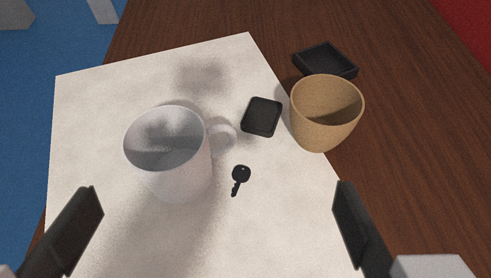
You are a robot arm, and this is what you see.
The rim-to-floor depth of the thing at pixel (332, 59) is 0.016 m.
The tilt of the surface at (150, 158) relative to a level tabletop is 86 degrees.
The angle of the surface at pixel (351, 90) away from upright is 2 degrees.
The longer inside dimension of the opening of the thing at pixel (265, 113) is 0.063 m.
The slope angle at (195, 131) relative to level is 88 degrees.
